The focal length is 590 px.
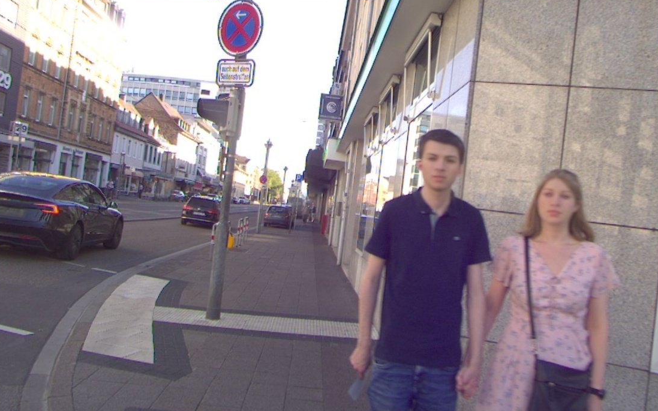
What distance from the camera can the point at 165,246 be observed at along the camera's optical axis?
17.3 meters

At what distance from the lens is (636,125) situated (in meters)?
3.71

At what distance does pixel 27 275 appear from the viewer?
9.14 metres

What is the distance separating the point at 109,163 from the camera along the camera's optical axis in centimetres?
6563

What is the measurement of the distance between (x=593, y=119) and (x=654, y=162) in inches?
18.1

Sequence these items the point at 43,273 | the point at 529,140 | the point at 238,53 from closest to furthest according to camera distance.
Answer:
1. the point at 529,140
2. the point at 238,53
3. the point at 43,273

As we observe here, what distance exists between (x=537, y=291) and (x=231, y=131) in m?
5.08

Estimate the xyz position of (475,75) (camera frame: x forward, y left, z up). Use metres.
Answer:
(4.10, -1.03, 0.88)

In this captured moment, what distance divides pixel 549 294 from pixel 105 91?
65651 millimetres

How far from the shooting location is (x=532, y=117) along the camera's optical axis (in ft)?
12.9

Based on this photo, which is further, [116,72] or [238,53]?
[116,72]

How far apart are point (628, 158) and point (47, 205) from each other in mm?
9087

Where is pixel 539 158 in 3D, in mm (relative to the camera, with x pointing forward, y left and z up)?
(3925, -1432, 311)

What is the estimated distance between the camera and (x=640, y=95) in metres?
3.71

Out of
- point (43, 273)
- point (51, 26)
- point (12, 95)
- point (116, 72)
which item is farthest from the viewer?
point (116, 72)

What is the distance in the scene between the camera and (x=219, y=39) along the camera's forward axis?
6941 millimetres

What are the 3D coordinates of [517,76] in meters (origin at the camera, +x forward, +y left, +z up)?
(3.98, -1.30, 0.85)

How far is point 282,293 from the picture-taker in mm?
10149

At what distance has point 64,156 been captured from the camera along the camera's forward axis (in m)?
54.9

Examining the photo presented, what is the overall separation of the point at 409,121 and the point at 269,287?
4.90 metres

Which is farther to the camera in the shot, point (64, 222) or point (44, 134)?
point (44, 134)

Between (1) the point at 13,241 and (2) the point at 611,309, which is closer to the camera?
(2) the point at 611,309

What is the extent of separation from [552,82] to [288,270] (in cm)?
1067
